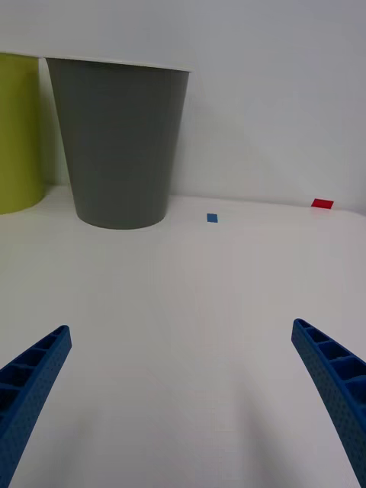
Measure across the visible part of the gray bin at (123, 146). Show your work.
Actual size: about 22.6 cm
Edges: (105, 227), (117, 63)
Apparent size = sqrt((117 - 105)^2 + (227 - 63)^2) = 164 px
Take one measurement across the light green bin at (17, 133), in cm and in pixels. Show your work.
Actual size: about 22.5 cm
Edges: (22, 56), (22, 210)
Apparent size = 210 - 56 = 154 px
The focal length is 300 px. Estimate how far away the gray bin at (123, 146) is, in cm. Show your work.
Depth = focal length * actual size / apparent size = 300 * 22.6 / 164 = 41.3 cm
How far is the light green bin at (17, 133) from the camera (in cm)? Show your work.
Depth = focal length * actual size / apparent size = 300 * 22.5 / 154 = 43.8 cm
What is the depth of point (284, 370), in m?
0.259
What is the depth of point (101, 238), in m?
0.439
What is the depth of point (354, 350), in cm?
28.7
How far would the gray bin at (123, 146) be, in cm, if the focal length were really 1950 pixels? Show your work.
Depth = focal length * actual size / apparent size = 1950 * 22.6 / 164 = 268.7 cm
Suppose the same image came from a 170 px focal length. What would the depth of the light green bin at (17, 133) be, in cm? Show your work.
Depth = focal length * actual size / apparent size = 170 * 22.5 / 154 = 24.8 cm
